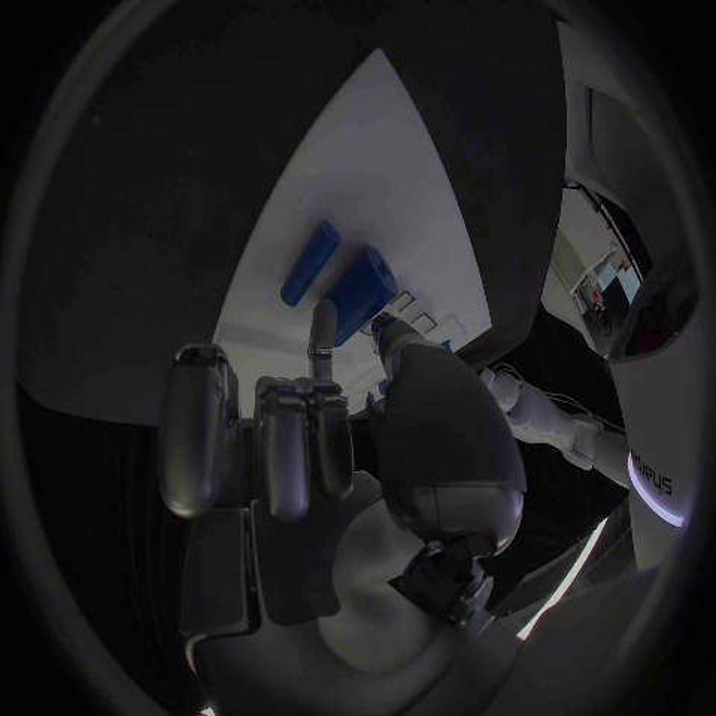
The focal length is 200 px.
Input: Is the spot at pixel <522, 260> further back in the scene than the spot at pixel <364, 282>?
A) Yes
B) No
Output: A) Yes
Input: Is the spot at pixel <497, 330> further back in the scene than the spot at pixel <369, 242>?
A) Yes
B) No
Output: A) Yes
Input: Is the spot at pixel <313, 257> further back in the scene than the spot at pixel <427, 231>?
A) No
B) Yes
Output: A) No
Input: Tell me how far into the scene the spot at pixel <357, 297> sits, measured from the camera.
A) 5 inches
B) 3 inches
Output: A) 5 inches
